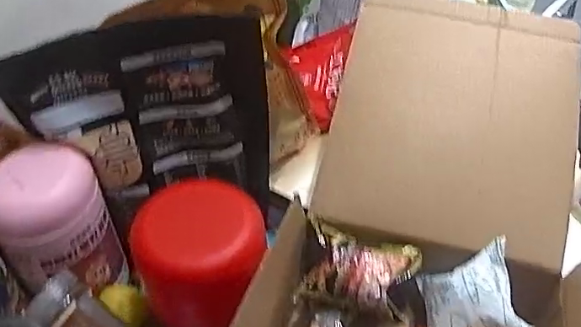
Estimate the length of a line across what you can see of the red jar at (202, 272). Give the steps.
True size ~ 9.0 cm
Edge pixels: (130, 237), (244, 293)
Apparent size = sqrt((244 - 130)**2 + (293 - 237)**2) = 127 px
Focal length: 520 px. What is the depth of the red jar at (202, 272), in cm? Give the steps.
Distance = focal length * true size / apparent size = 520 * 9.0 / 127 = 36.9 cm
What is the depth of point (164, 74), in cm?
39.8
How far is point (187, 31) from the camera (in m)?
0.367
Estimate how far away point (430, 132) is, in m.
0.442
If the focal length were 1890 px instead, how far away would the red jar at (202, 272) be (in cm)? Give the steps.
Distance = focal length * true size / apparent size = 1890 * 9.0 / 127 = 133.9 cm
